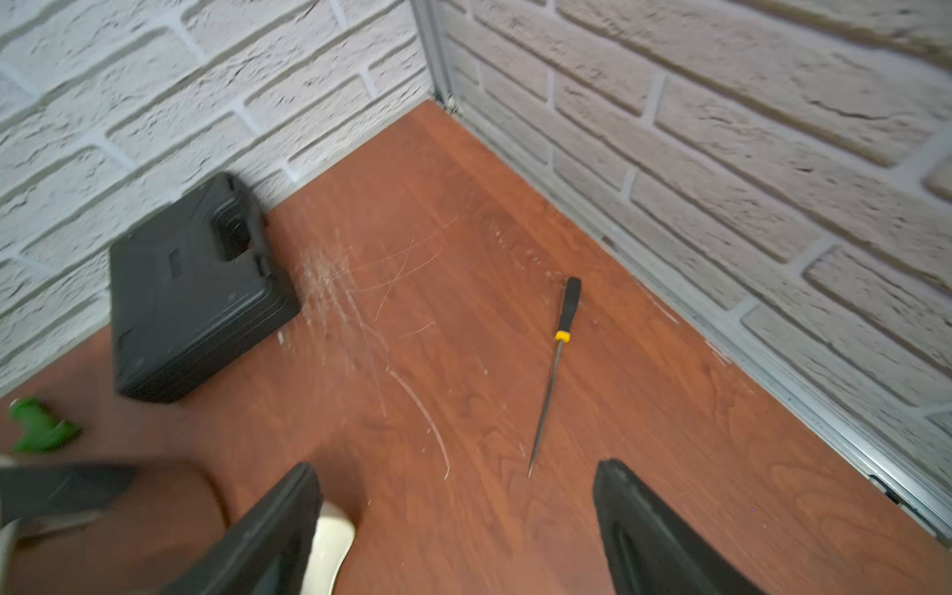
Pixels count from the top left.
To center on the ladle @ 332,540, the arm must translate left.
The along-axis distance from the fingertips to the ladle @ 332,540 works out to 3.6 in.
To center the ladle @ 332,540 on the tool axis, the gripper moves 4.1 in to the left and 7.7 in down.
